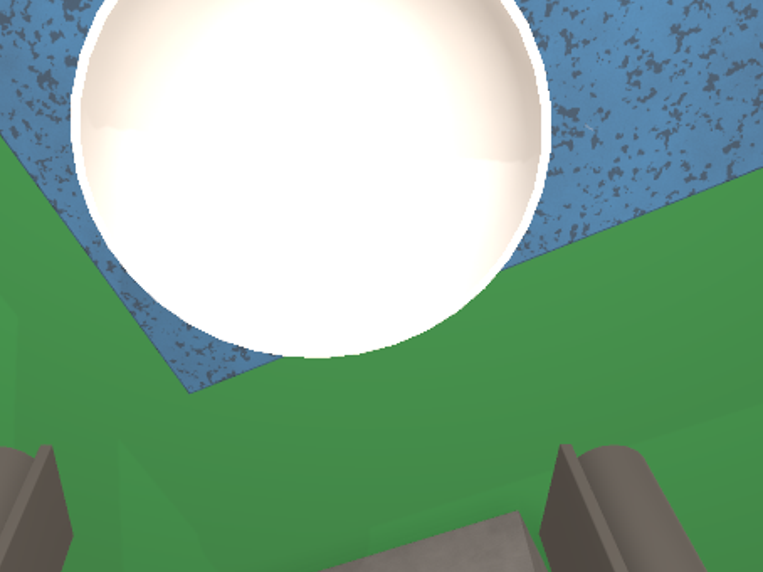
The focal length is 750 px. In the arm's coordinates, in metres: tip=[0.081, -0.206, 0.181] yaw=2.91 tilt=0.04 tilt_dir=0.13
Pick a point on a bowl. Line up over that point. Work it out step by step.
Bowl: at (311, 123)
Spot straight below the gripper: (327, 84)
Error right in the image ≈ -0.006 m
Error up in the image ≈ -0.017 m
Image right, in the arm's axes = (cos(yaw), sin(yaw)) = (cos(2.91), sin(2.91)) = (-0.973, 0.230)
Image up, in the arm's axes = (-sin(yaw), cos(yaw)) = (-0.230, -0.973)
Move = error right · image right + error up · image up = -0.006 · (-0.973, 0.230) + (-0.017) · (-0.230, -0.973) = (0.010, 0.015) m
Target = tip + move = (0.081, -0.206) + (0.010, 0.015) = (0.091, -0.191) m
Distance to move = √(0.010² + 0.015²) = 0.018 m
Lined up before moving (within 0.02 m)? 0.018 < 0.02, so yes
